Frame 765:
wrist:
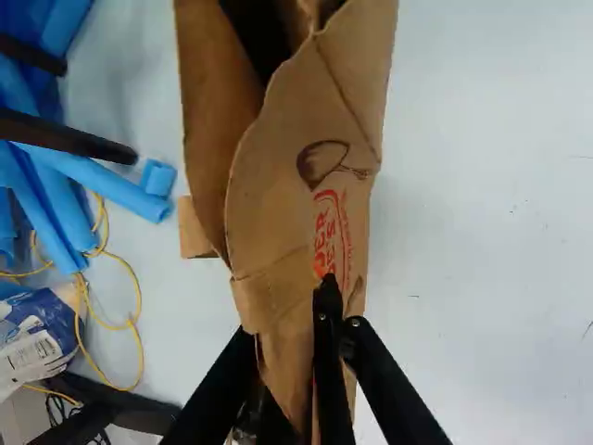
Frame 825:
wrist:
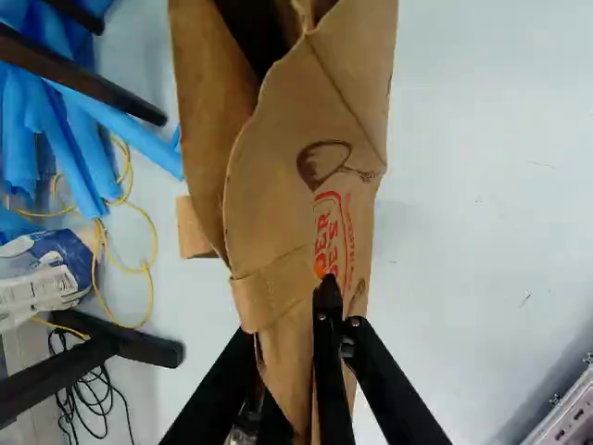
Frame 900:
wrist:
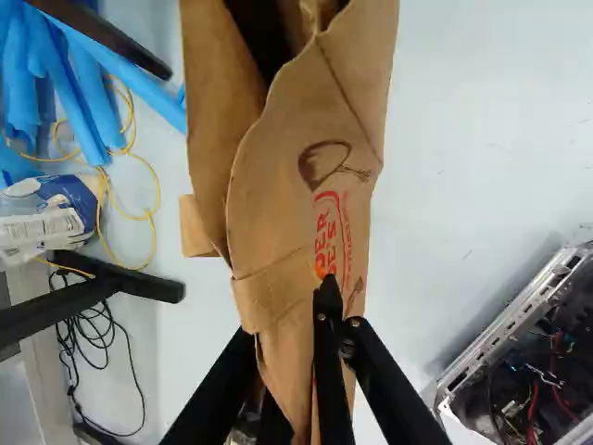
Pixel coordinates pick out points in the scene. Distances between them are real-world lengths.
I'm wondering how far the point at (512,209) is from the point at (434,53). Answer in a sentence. The point at (434,53) and the point at (512,209) sit about 406 mm from each other.
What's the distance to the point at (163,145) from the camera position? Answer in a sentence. The distance from the camera to the point at (163,145) is 666 mm.
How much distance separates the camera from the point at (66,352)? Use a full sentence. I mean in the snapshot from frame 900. The distance between the camera and the point at (66,352) comes out to 935 mm.
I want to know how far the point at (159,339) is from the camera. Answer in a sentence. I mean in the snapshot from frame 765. The point at (159,339) has a depth from the camera of 557 mm.
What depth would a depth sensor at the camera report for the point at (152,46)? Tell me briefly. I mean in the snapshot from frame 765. The scene depth at the point at (152,46) is 503 mm.
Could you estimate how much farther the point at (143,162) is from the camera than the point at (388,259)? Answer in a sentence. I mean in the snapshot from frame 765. How much farther the point at (143,162) is than the point at (388,259) from the camera: 136 mm.
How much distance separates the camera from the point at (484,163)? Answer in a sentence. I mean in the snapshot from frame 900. Measured from the camera, the point at (484,163) is 512 mm away.
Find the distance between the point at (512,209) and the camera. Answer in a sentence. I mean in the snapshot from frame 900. Looking through the camera, the point at (512,209) is about 517 mm away.
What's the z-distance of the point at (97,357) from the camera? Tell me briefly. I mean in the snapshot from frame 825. The scene depth at the point at (97,357) is 583 mm.
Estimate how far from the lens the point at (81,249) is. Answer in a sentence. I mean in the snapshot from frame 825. From where the picture was taken, the point at (81,249) is about 634 mm away.
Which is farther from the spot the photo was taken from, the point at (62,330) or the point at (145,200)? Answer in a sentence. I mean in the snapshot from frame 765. Of the point at (62,330) and the point at (145,200), the one farther from the camera is the point at (62,330).
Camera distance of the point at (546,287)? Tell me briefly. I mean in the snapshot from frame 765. The point at (546,287) sits 337 mm from the camera.
